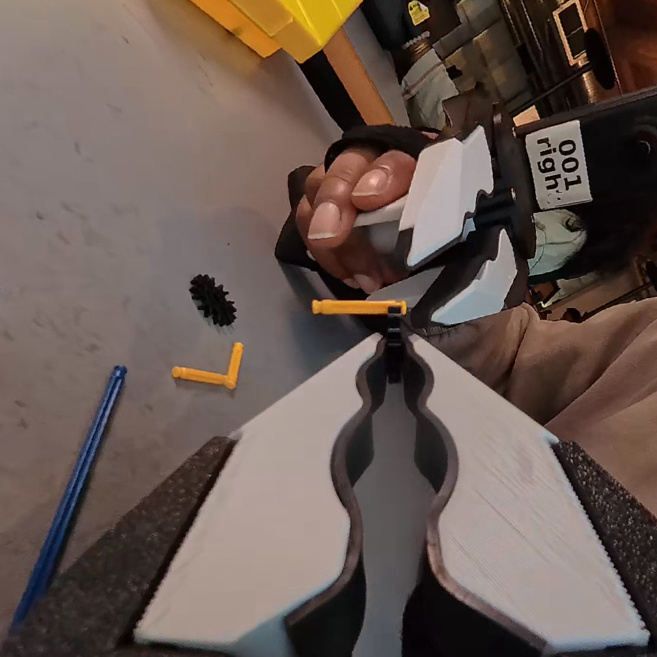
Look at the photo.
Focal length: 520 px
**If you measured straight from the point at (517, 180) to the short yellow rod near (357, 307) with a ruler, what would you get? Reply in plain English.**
Straight-line distance, the point at (517, 180) to the short yellow rod near (357, 307): 145 millimeters.

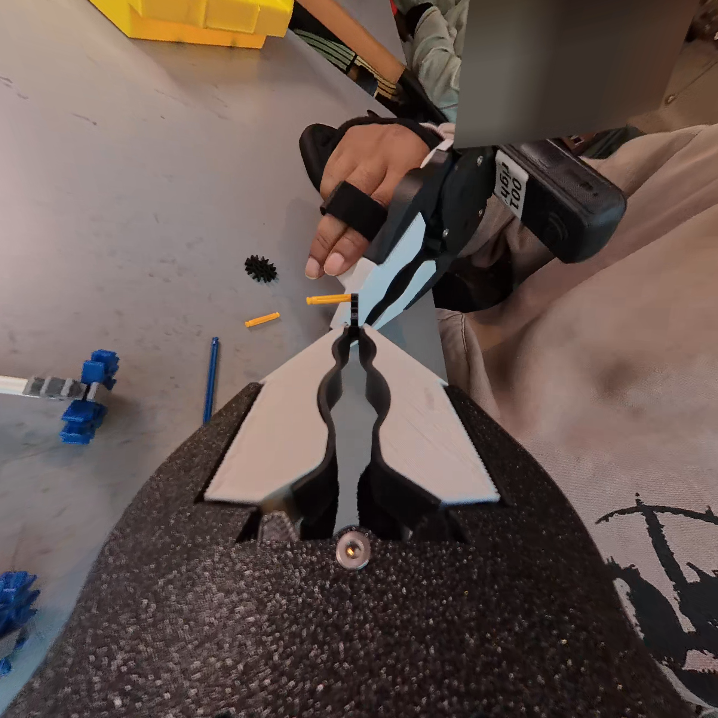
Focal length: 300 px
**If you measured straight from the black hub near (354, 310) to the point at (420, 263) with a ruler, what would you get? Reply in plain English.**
Straight-line distance, the black hub near (354, 310) to the point at (420, 263): 92 millimeters.

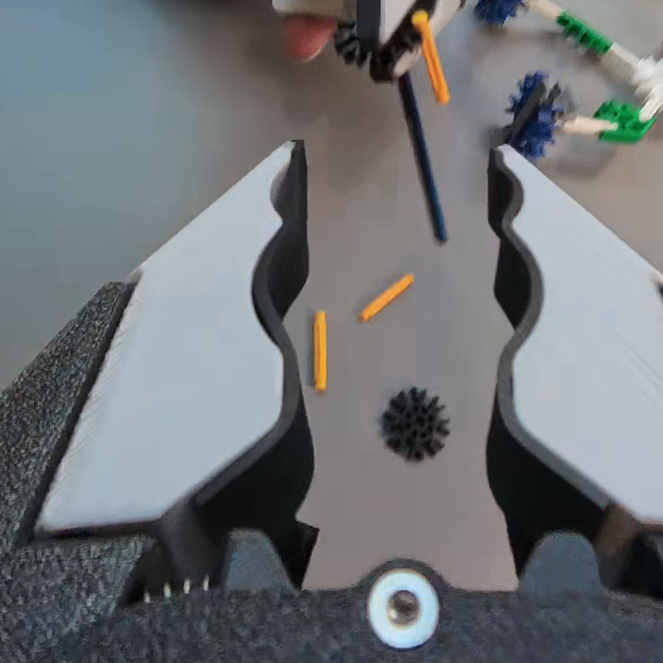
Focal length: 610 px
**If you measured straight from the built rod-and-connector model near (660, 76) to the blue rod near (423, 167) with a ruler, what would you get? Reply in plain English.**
Straight-line distance, the built rod-and-connector model near (660, 76) to the blue rod near (423, 167): 148 millimeters.

